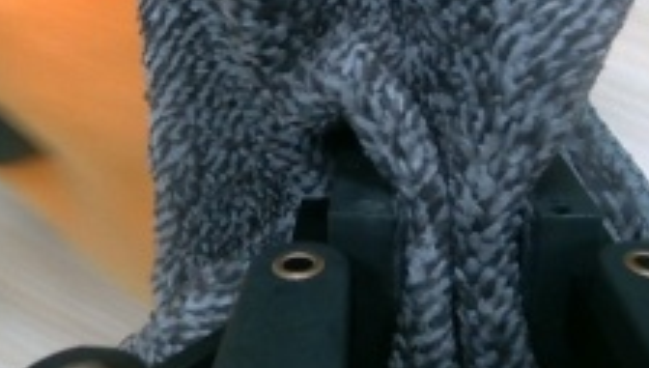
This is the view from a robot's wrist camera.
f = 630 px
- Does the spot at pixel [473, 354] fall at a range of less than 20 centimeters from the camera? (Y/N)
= Y
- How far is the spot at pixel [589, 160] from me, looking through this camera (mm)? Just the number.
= 95
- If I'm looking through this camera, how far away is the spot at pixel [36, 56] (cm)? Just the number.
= 12.5
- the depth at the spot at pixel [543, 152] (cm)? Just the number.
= 7.5
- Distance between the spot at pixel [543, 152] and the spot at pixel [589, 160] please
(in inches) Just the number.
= 1.0
